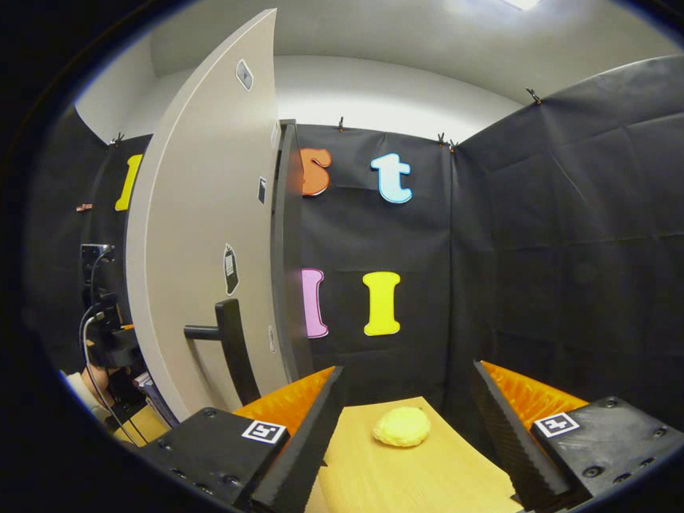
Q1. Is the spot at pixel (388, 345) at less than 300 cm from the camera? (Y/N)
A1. Y

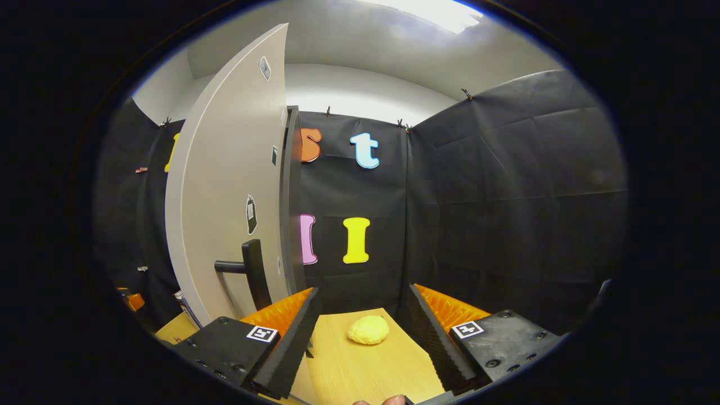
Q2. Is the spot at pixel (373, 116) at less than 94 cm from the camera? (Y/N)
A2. N

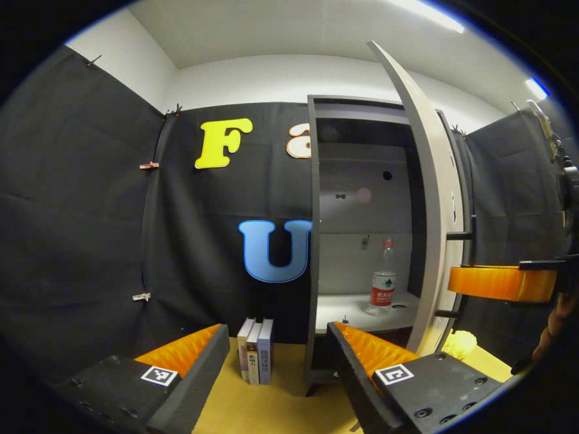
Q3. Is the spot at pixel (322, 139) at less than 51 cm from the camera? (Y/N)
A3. N

